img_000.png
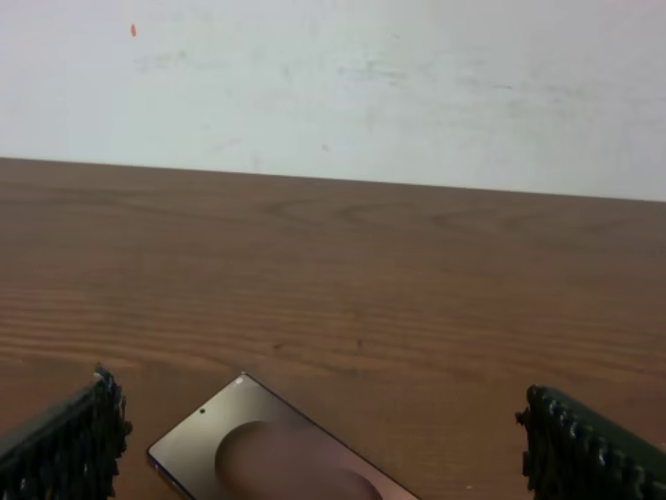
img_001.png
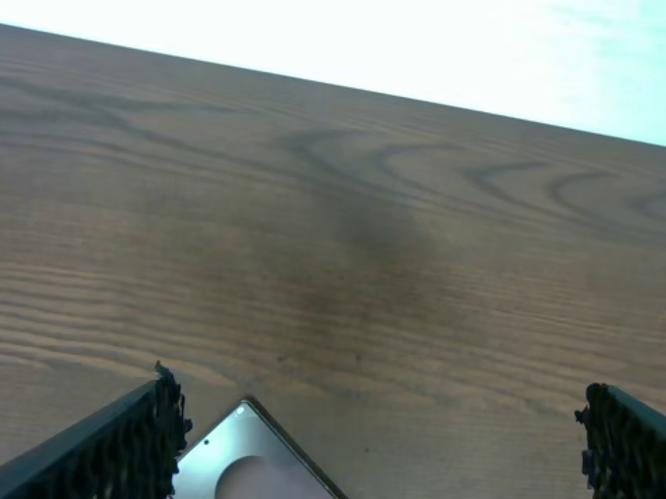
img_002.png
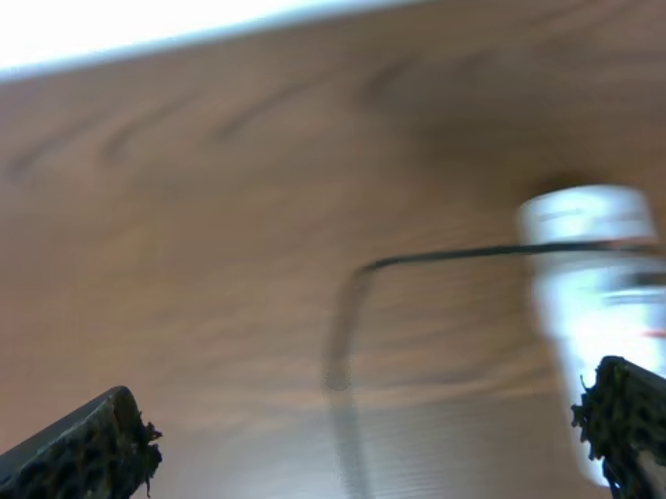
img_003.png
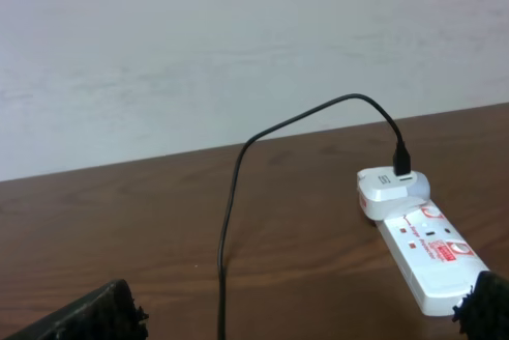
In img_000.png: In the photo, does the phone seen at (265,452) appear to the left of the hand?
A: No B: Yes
B
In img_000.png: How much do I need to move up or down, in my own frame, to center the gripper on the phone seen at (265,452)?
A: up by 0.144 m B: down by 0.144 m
B
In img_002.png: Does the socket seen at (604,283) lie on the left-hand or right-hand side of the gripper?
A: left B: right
B
